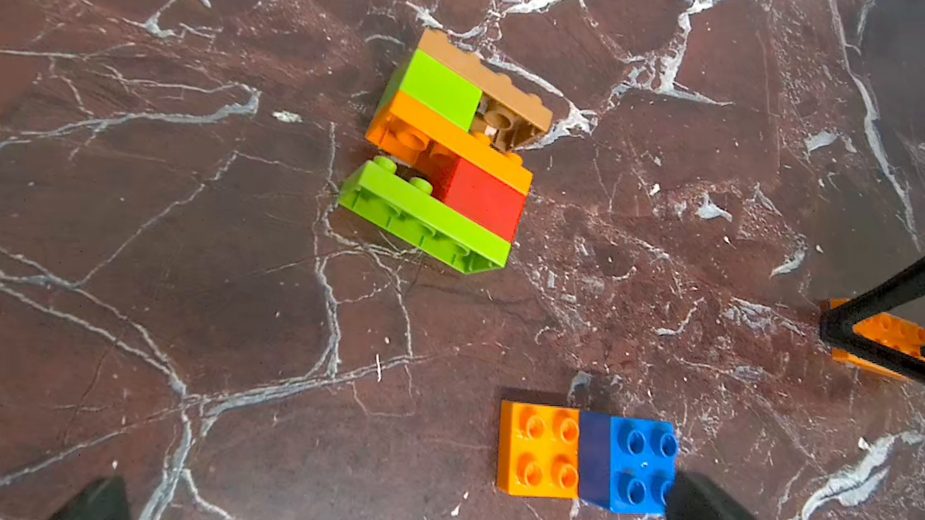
How far is the blue brick at [626, 449] from where the fingertips are, in meters?
Answer: 0.152 m away.
remaining fingertip advance to the orange oblong brick at [411, 132], in meters?
Answer: That'd be 0.142 m.
Report the orange oblong brick at [411, 132]'s offset above or below the gripper's aim line in the gripper's own frame. In meters, please.
Answer: It's 0.006 m up.
Tell me the sideways offset of the orange oblong brick at [411, 132] relative to the end effector. In meters, please.
Answer: 0.006 m right or so.
